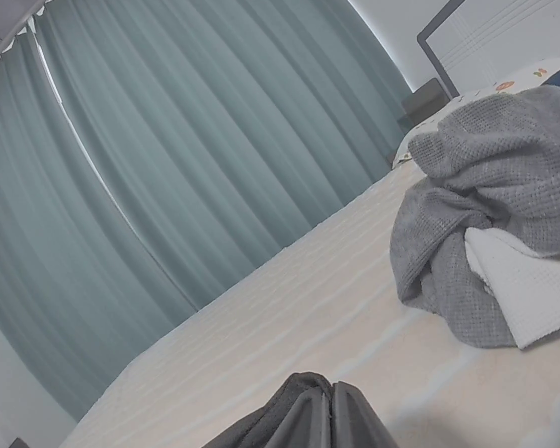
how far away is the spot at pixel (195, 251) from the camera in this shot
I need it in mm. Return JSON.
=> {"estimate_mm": 1376}
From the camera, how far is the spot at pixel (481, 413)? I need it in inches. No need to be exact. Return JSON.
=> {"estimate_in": 4}
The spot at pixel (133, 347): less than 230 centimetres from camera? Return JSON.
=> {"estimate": true}
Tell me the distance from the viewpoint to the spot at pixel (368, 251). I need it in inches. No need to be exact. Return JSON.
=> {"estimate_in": 17}
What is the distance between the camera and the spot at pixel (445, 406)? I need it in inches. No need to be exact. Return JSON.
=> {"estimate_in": 4}
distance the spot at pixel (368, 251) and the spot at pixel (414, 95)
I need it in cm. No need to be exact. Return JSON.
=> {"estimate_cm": 135}
